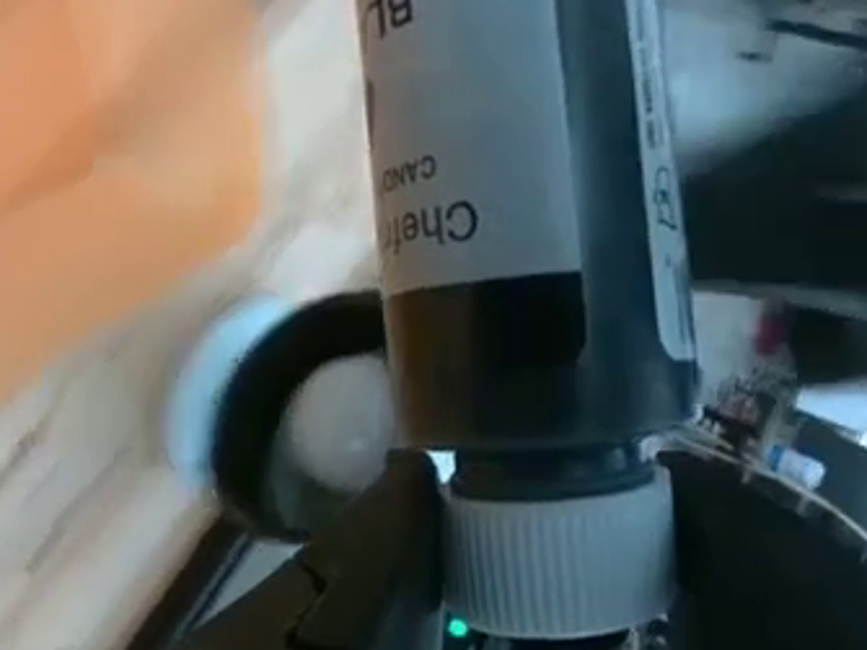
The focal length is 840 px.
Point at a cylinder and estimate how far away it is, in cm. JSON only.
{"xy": [521, 135], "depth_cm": 8.5}
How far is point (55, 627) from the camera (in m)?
0.386
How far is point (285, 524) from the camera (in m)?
0.325
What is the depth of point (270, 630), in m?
0.063
